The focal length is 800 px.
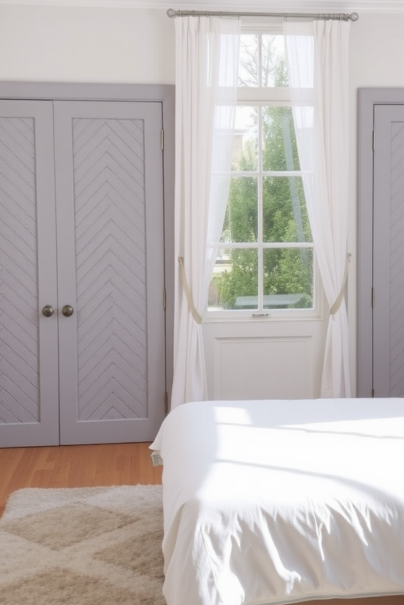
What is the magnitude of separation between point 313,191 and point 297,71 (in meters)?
0.74

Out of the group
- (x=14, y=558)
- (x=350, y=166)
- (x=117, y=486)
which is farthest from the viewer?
(x=350, y=166)

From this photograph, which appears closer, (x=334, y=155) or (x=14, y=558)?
(x=14, y=558)

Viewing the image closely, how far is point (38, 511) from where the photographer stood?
3.87m

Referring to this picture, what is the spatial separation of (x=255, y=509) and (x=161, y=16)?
3561 mm

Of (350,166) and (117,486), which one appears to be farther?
(350,166)

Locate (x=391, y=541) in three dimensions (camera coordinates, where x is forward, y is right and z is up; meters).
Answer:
(2.33, 0.56, -0.70)

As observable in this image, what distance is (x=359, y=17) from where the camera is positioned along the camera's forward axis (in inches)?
198

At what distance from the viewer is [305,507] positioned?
7.67ft

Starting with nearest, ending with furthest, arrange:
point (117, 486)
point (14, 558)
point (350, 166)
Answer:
point (14, 558)
point (117, 486)
point (350, 166)

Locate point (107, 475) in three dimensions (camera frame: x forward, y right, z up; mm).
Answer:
(4455, -517, -956)

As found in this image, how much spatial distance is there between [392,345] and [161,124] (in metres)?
2.05

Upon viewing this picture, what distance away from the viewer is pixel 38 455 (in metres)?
4.92

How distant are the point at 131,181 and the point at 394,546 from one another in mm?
3215

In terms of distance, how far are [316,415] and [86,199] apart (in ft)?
7.70

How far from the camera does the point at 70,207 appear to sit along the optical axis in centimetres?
498

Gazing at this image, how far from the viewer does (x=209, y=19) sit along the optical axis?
4869mm

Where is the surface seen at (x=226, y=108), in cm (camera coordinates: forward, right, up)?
(493, 16, 120)

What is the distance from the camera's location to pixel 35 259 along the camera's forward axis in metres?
5.00

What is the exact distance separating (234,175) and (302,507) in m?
3.08

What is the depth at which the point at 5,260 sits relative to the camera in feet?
16.4

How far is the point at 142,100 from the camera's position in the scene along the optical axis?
497cm
